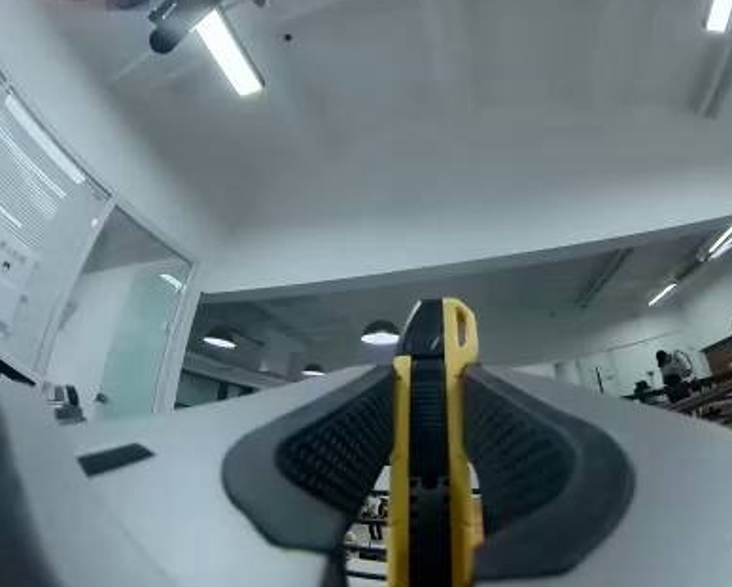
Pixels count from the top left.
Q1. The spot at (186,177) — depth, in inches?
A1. Somewhere near 108.3 in.

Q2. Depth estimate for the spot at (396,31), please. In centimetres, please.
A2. 179.3 cm or so.

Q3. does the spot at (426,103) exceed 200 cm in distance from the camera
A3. Yes.

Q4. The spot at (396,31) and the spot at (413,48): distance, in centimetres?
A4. ~22.0 cm

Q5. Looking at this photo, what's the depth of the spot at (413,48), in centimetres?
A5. Maybe 191.2 cm.

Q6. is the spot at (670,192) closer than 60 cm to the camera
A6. No.

